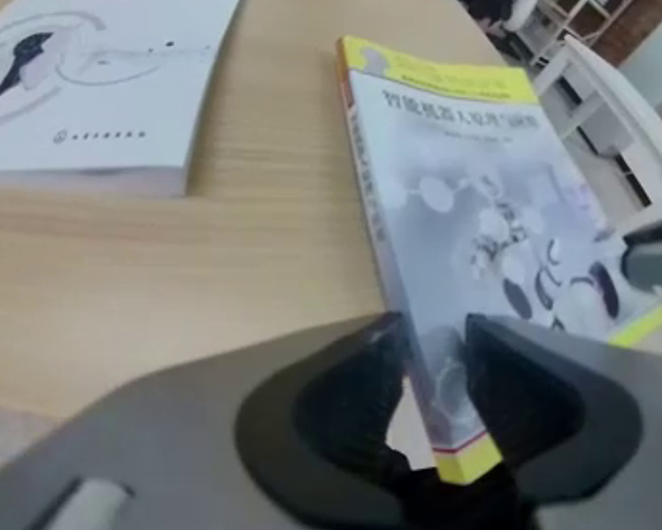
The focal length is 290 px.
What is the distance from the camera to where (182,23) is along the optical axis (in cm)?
14.5

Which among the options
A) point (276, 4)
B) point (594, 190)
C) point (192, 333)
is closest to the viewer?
point (192, 333)

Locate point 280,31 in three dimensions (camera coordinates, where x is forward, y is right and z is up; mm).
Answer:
(184, -52, 174)

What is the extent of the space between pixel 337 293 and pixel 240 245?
0.047 m

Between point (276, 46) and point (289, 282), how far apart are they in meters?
0.168

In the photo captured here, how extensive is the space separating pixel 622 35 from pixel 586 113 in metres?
2.183

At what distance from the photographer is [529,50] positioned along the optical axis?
2.146 m

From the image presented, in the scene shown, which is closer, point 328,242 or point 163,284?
point 163,284

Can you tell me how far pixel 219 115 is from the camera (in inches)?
5.82

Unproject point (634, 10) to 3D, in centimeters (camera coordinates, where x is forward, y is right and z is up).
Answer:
(107.6, 299.2, 248.9)

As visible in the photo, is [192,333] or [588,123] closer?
[192,333]

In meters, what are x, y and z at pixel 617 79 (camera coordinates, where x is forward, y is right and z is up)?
(0.626, 1.147, 0.711)

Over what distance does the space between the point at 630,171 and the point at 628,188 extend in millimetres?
235

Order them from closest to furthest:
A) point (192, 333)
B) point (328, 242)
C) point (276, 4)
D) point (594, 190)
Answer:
point (192, 333)
point (328, 242)
point (276, 4)
point (594, 190)

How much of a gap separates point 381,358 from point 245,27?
0.234m

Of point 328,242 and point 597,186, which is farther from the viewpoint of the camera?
point 597,186

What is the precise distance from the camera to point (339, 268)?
137 millimetres

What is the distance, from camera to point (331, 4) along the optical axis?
21.8cm

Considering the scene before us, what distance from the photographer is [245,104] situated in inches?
6.08

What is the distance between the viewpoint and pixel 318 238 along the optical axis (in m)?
0.139

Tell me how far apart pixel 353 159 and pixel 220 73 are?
10.1cm

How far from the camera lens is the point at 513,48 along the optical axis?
2.184 meters

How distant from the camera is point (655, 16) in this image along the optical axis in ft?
2.980
